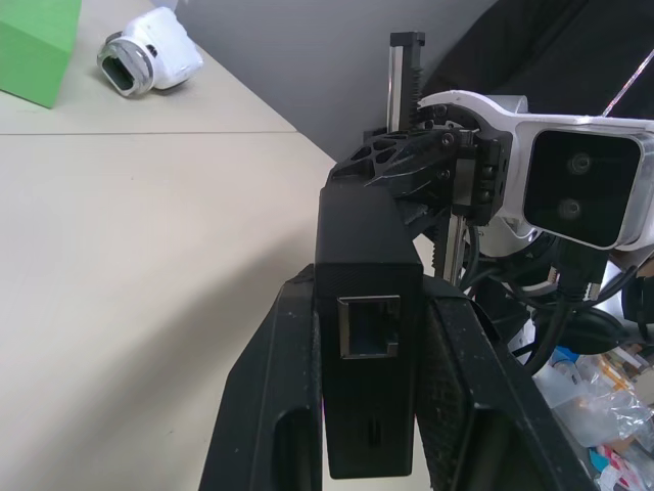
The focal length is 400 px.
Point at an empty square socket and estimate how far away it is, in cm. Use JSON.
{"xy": [366, 324], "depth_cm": 7.4}
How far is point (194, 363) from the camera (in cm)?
22.6
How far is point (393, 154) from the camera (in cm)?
14.1
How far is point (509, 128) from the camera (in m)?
0.156
